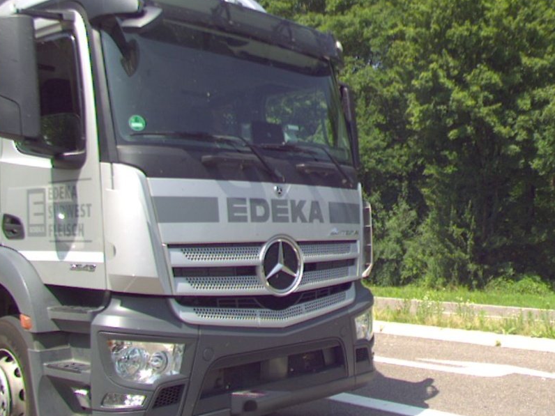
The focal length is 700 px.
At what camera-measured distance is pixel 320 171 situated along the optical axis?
495cm

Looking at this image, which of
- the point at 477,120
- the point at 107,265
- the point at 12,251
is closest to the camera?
the point at 107,265

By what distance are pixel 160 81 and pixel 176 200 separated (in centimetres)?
241

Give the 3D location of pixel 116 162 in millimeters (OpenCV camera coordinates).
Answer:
(-876, -242, 3965)

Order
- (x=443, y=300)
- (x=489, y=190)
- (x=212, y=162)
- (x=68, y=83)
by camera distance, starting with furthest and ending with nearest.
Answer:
(x=489, y=190) → (x=443, y=300) → (x=68, y=83) → (x=212, y=162)

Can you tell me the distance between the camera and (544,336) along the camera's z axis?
28.2ft

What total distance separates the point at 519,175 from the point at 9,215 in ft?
78.0

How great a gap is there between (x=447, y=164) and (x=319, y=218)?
2447 centimetres

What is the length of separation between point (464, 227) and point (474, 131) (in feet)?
13.2

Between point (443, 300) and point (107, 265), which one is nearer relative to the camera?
point (107, 265)

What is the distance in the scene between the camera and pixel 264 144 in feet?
15.4

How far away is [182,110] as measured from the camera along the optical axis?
6422 millimetres

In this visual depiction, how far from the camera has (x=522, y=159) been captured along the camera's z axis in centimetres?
2439

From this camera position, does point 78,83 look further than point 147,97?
No

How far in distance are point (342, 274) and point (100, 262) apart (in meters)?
1.69

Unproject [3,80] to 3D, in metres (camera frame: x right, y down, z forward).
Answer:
(-1.50, -0.68, 4.06)

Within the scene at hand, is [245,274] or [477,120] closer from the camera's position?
[245,274]

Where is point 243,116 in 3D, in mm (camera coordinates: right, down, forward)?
(-280, -779, 6211)

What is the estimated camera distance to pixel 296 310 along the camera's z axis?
15.3ft

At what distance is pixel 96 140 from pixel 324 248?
173cm

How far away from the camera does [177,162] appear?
4175mm

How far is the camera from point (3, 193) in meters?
4.60

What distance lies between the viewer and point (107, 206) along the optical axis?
3.94 metres
